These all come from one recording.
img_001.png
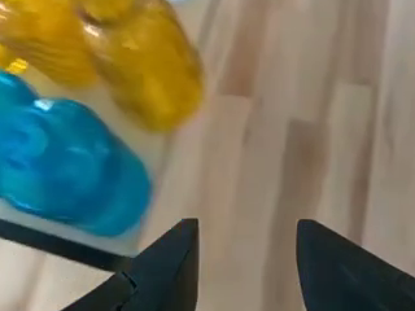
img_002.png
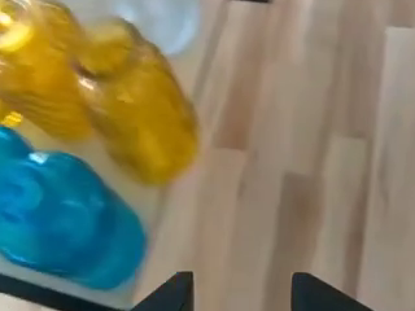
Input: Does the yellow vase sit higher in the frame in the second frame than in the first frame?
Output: no
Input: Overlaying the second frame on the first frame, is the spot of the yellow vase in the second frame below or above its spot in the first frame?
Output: below
